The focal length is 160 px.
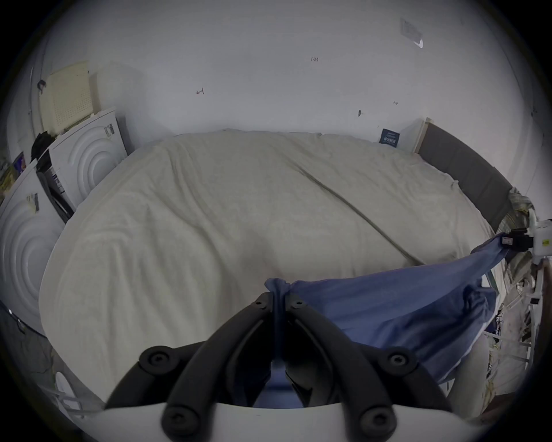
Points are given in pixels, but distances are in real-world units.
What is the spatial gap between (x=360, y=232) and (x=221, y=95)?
97.6 cm

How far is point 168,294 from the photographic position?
218 mm

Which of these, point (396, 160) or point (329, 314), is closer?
point (329, 314)

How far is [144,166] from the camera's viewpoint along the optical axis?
51.4 centimetres

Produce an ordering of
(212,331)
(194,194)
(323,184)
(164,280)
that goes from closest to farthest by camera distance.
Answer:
(212,331)
(164,280)
(194,194)
(323,184)

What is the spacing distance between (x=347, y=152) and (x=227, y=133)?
610mm

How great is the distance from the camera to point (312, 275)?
26.6cm

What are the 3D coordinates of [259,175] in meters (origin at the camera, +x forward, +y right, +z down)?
(0.465, -0.049, -0.134)

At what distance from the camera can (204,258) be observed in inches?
10.74

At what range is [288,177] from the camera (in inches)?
18.34

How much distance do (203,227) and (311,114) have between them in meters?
0.907

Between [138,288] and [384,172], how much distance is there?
0.848 metres

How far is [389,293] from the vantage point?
0.137 m

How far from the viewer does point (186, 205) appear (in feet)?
1.188

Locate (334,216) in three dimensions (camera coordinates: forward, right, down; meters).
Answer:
(0.366, 0.135, -0.012)

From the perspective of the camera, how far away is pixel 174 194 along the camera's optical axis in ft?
1.281

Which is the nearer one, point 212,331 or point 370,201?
point 212,331

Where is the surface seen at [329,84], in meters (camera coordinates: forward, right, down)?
(0.697, 0.309, -0.789)

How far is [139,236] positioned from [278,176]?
1.316ft

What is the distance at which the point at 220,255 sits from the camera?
28.0 cm

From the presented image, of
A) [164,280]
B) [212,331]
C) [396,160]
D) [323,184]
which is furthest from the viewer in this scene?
[396,160]

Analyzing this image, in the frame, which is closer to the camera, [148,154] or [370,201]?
[370,201]

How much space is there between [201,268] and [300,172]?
0.390 m
